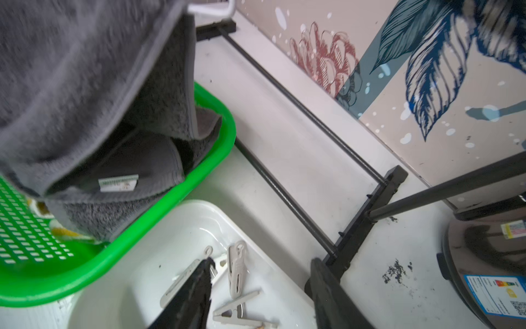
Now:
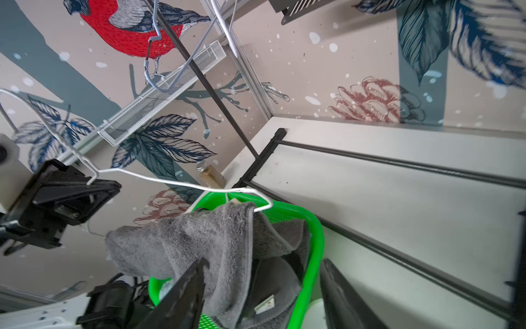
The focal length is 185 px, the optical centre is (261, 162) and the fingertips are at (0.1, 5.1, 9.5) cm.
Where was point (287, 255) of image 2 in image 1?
[180, 143]
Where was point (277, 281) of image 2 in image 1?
[151, 163]
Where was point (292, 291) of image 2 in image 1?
[168, 180]
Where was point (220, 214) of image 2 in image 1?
out of view
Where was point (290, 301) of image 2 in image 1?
[160, 189]
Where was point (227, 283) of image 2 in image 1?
[62, 107]
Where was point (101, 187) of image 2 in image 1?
out of view
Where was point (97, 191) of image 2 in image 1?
out of view
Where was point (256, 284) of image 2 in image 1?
[115, 156]
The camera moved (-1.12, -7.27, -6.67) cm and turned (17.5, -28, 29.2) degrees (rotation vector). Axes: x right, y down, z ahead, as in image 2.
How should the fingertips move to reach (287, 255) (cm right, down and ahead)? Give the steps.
Same point in image 1: (180, 143)
Lens distortion: small, but non-square pixels can throw off triangulation
Estimated depth: about 32.1 cm
Right of the camera: about 4.5 cm
Down from the camera: about 15.1 cm
Offset = (right, down, depth) - fingertips = (4.5, 15.1, 32.1) - (0.1, 5.1, 9.5) = (4.4, 10.0, 22.6) cm
Between the fingers? no
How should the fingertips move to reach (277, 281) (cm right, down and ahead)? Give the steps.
Same point in image 1: (151, 163)
Lens distortion: small, but non-square pixels can throw off triangulation
Estimated depth: about 30.3 cm
Right of the camera: about 2.6 cm
Down from the camera: about 18.2 cm
Offset = (right, down, depth) - fingertips = (2.6, 18.2, 30.3) - (0.1, 5.1, 9.5) = (2.5, 13.1, 20.8) cm
Between the fingers? no
